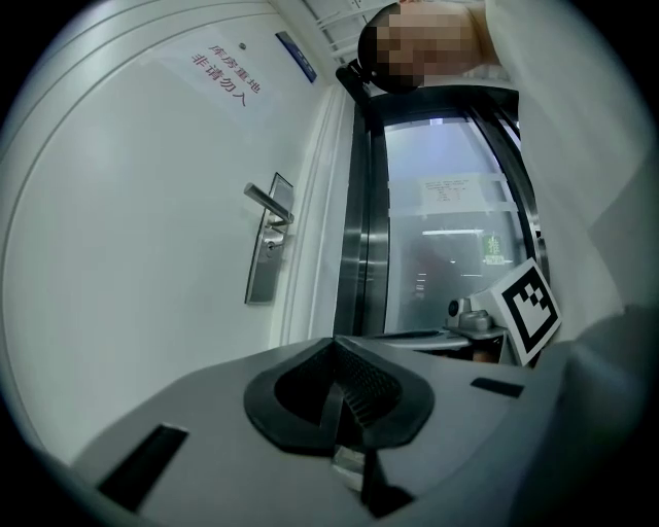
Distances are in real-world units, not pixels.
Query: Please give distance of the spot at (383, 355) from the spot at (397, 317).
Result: about 0.646m
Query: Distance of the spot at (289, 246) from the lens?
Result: about 0.398m
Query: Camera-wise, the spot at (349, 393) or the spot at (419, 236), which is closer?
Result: the spot at (349, 393)
